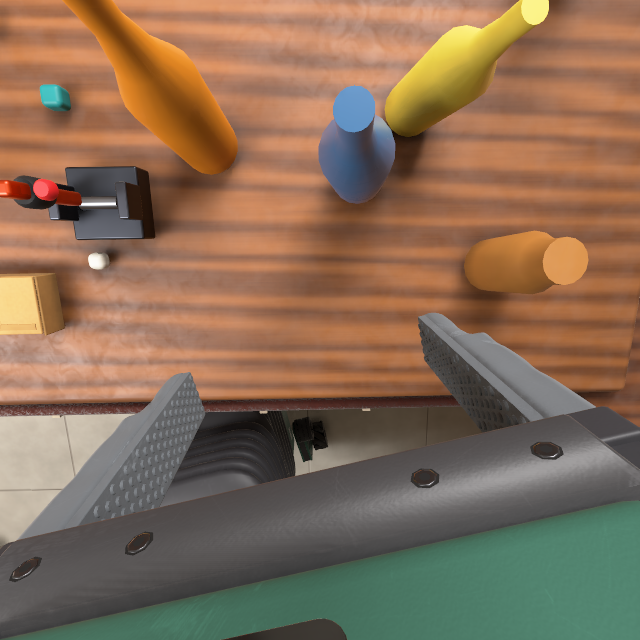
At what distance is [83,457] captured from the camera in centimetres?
176.6

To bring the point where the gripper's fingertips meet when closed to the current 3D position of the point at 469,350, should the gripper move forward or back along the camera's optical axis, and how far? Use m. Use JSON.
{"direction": "back", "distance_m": 0.054}

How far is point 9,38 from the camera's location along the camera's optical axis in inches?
22.95

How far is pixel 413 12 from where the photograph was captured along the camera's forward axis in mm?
584

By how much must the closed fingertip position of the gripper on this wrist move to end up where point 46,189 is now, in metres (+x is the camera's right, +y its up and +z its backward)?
(-0.288, 0.163, -0.224)

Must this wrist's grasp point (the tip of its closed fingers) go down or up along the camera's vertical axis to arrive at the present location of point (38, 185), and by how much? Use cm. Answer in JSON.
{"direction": "up", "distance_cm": 16.7}

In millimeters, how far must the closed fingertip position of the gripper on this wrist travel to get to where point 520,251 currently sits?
450

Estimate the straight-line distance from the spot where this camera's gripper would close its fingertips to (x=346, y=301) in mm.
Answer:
502

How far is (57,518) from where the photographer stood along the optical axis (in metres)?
0.095

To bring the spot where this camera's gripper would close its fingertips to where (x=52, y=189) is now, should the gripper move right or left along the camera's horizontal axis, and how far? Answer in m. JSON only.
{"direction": "left", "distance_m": 0.284}

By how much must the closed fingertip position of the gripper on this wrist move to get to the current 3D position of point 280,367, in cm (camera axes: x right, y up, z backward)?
(-6.8, -6.6, -52.2)

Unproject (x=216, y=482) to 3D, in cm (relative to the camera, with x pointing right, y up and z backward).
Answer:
(-22.3, -35.0, -81.8)

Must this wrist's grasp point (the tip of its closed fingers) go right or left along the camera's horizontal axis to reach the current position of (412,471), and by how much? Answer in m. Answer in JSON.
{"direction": "right", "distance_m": 0.022}

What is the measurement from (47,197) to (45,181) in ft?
0.054

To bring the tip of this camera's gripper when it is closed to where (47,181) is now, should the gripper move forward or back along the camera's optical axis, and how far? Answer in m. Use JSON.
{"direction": "forward", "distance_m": 0.225}

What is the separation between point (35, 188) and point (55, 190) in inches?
0.71

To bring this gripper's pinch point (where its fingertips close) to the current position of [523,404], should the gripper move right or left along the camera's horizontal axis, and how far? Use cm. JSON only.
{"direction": "right", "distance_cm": 5.7}

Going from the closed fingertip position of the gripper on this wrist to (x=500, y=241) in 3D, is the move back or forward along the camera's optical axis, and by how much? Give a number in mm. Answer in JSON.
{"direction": "forward", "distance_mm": 387}

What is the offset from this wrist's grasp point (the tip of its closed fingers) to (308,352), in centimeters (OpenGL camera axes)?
(-1.6, -3.7, -51.6)

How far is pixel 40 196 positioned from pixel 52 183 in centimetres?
1.9
